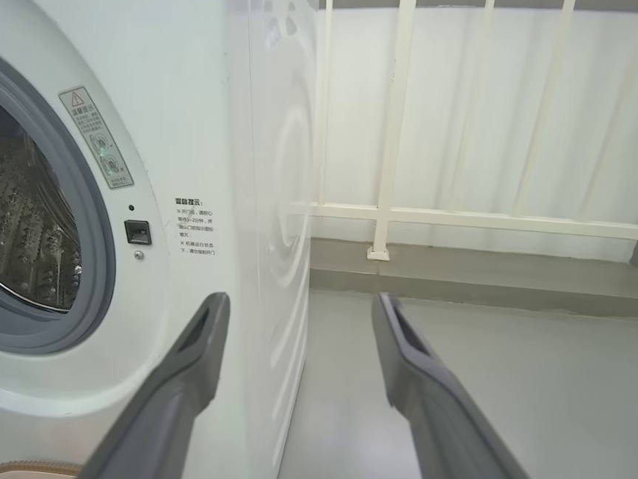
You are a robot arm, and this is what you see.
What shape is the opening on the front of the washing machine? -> Round
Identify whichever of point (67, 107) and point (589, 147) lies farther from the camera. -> Point (589, 147)
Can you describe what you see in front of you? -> I see the front and side of a white washing machine on the left, with a pale metal railing along a low ledge behind a smooth grey floor, and my two gripper fingers in the foreground.
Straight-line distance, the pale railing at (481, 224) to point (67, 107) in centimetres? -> 102.6 cm
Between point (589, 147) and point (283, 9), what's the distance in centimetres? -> 104.2 cm
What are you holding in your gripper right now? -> Nothing, the gripper is empty.
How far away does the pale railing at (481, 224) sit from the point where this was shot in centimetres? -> 105.3 cm
